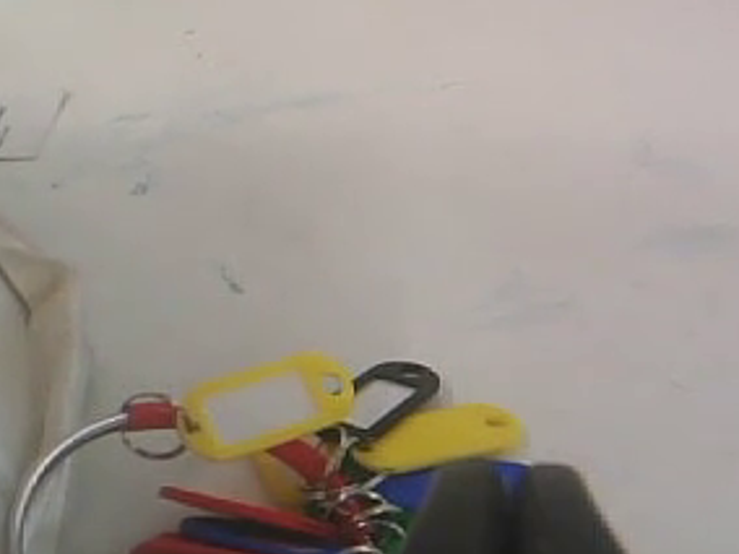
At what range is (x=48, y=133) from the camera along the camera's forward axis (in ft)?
1.639

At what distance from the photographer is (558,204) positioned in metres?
0.437

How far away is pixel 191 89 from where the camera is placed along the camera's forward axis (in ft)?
1.705

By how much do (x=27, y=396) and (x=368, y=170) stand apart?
162mm

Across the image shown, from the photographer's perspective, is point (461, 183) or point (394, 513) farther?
point (461, 183)

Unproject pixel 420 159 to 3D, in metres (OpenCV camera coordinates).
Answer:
(0.018, -0.043, 0.466)

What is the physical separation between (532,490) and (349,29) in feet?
1.509

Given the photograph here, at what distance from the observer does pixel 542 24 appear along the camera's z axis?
544mm

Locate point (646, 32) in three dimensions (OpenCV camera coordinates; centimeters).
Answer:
(11.7, -10.3, 53.1)

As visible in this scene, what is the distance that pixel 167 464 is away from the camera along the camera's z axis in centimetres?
34.9

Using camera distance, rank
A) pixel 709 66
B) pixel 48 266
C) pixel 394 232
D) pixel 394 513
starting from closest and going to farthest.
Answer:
pixel 394 513 < pixel 48 266 < pixel 394 232 < pixel 709 66

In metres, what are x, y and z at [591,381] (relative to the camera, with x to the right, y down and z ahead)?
(0.064, 0.030, 0.366)

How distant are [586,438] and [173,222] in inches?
6.76

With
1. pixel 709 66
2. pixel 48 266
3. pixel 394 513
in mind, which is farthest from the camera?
pixel 709 66

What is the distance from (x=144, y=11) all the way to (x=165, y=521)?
309mm

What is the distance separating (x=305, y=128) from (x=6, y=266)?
151 mm

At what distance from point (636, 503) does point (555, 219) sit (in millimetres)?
127

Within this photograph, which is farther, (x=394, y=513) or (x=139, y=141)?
(x=139, y=141)

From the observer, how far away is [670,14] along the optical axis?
1.779 ft

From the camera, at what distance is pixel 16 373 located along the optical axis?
1.141 ft

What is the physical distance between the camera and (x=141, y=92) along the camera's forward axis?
52.0cm

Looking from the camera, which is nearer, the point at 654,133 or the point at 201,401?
the point at 201,401

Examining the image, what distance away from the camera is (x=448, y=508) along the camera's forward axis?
0.107m
